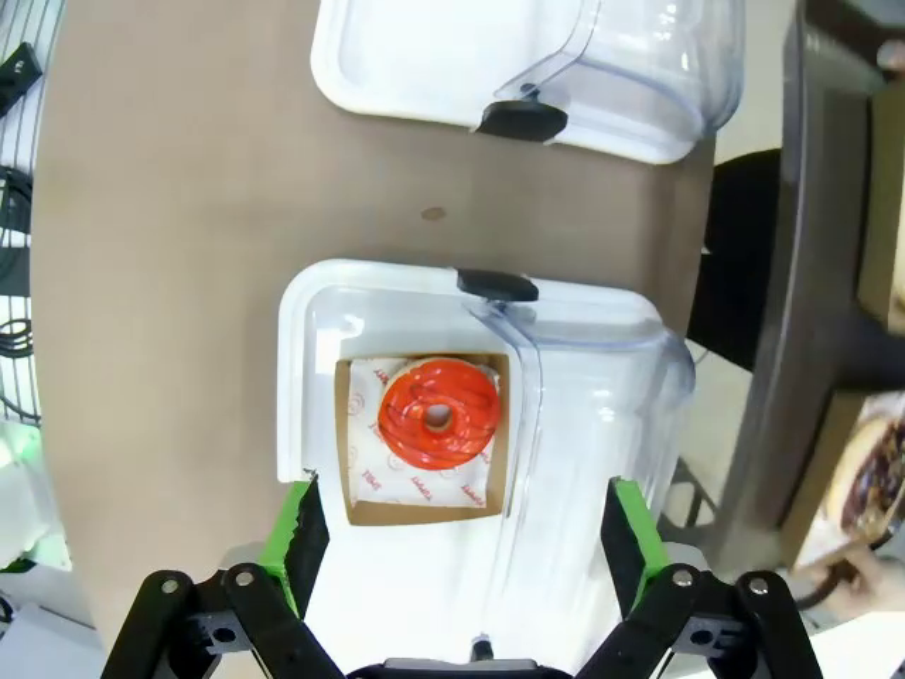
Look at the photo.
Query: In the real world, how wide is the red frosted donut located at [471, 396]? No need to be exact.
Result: 92 millimeters
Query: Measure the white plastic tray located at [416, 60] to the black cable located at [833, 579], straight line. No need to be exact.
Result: 523 millimeters
